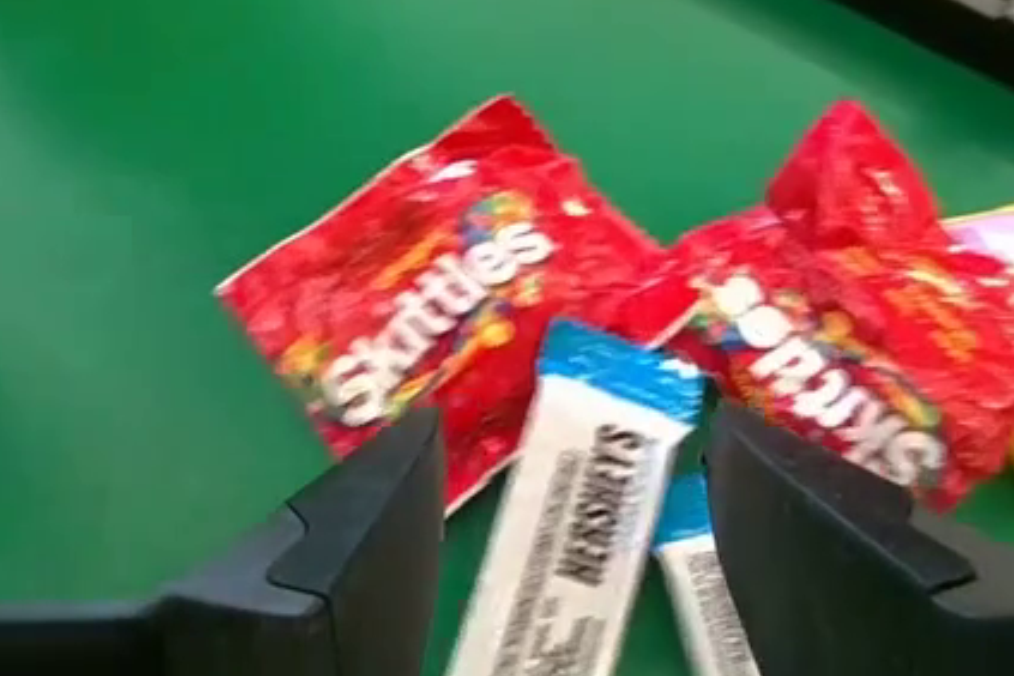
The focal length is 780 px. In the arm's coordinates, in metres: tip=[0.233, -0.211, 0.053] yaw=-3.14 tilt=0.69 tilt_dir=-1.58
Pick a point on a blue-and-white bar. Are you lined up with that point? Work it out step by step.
Blue-and-white bar: at (574, 499)
Where the gripper would land if it went straight down: (565, 475)
Offset right in the image ≈ 0.001 m
Offset up in the image ≈ -0.005 m
Image right, in the arm's axes = (cos(yaw), sin(yaw)) = (cos(-3.14), sin(-3.14)) = (-1.000, -0.002)
Image up, in the arm's axes = (-sin(yaw), cos(yaw)) = (0.002, -1.000)
Move = offset right * image right + offset up * image up = 0.001 * (-1.000, -0.002) + (-0.005) * (0.002, -1.000) = (-0.001, 0.005) m
Goal = tip + move = (0.233, -0.211) + (-0.001, 0.005) = (0.232, -0.206) m
Length of the move = sqrt((-0.001)^2 + 0.005^2) = 0.005 m
Lined up (within 0.02 m)? 0.005 < 0.02, so yes
